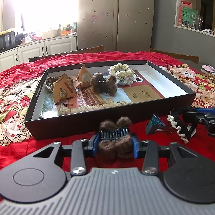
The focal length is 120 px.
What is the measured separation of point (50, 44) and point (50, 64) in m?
1.31

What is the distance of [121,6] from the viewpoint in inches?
40.09

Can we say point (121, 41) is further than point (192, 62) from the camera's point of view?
Yes

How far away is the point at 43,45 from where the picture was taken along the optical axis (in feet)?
4.51

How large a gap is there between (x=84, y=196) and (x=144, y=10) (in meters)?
1.64

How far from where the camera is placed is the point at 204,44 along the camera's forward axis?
2.317 feet

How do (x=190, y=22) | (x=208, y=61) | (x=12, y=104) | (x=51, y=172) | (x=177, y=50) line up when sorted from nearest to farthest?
(x=51, y=172) → (x=12, y=104) → (x=208, y=61) → (x=190, y=22) → (x=177, y=50)

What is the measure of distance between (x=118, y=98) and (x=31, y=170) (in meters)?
0.21

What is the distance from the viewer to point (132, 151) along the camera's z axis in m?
0.12

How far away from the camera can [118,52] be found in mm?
563

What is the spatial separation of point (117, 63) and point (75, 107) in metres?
0.20

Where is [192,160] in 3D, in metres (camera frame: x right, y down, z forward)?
(0.052, 0.033, 0.058)

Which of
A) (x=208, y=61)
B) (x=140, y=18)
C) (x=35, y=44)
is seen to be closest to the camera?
(x=208, y=61)

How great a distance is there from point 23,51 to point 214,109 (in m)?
1.98

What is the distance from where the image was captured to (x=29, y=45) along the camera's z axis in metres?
1.31

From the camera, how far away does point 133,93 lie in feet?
0.89

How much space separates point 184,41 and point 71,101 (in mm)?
1248

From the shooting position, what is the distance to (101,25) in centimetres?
112.2

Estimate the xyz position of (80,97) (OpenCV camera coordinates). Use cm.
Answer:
(-5.6, -2.0, 25.4)

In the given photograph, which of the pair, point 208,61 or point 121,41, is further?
point 121,41

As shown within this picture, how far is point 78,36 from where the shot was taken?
1.15 metres

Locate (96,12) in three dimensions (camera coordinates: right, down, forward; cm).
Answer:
(-13.6, -100.7, 101.8)
